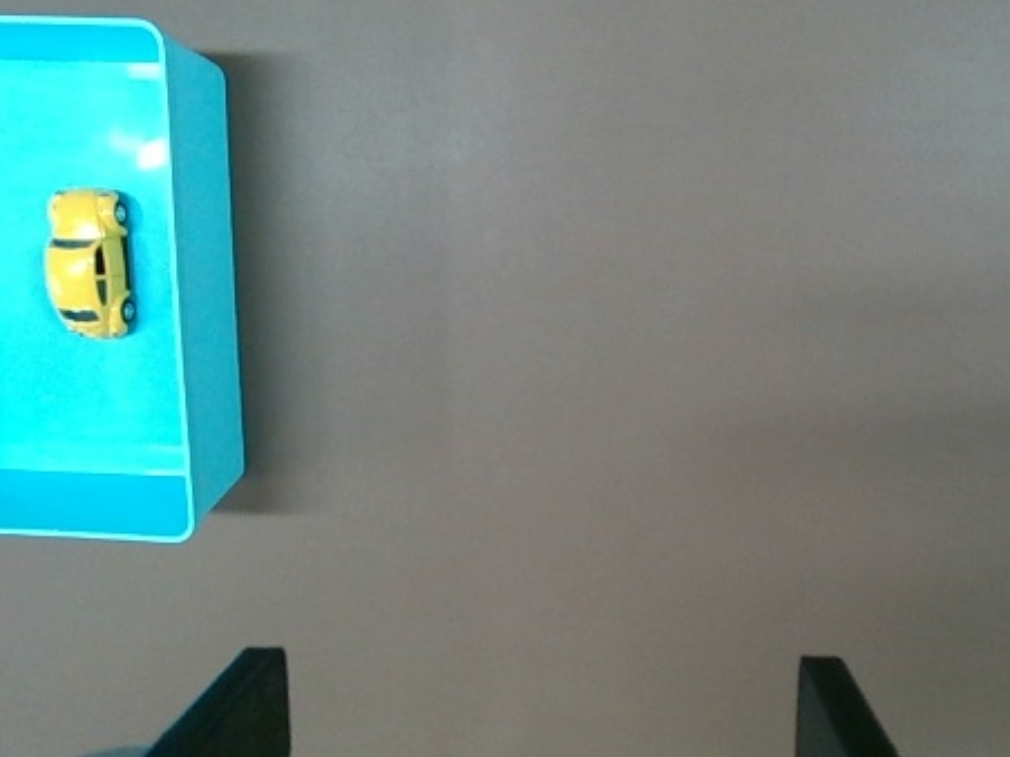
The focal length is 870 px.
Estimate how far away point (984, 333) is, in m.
0.62
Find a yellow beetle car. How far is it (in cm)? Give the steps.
Pixel: (88, 251)
Edges: (81, 188), (94, 337)
Size in the image = √((94 - 81)² + (337 - 188)²) = 150 px
True size ≈ 10.3 cm
Distance = focal length · true size / size in the image = 870 · 10.3 / 150 = 59.7 cm
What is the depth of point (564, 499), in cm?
65.1
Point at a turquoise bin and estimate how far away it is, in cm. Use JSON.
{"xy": [27, 425], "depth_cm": 64.8}
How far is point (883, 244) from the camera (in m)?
0.61
